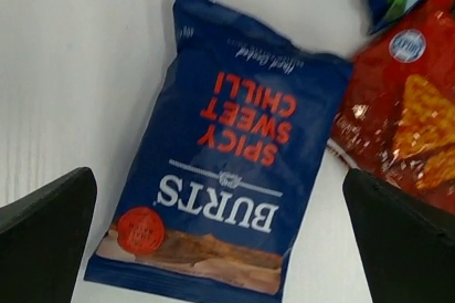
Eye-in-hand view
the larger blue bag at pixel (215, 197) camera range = 267 mm
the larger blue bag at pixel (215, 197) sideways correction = left 6 mm
